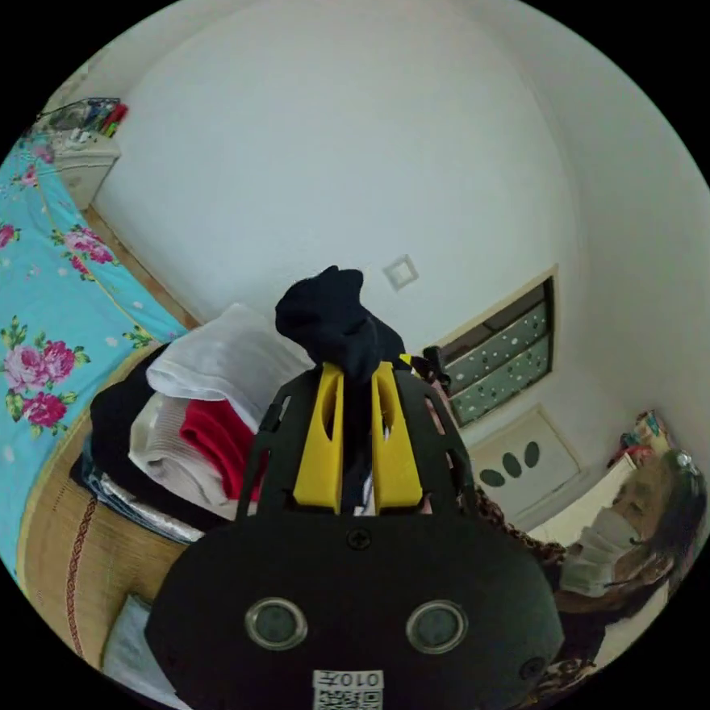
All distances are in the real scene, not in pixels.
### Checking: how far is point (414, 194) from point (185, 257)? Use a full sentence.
Measured point to point, point (414, 194) and point (185, 257) are 55.7 inches apart.

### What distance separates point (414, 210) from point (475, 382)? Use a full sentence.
Measured in 3D, the distance from point (414, 210) to point (475, 382) is 73.5 inches.

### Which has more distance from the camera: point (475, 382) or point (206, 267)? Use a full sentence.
Comparing point (206, 267) with point (475, 382), the object at greater depth is point (475, 382).

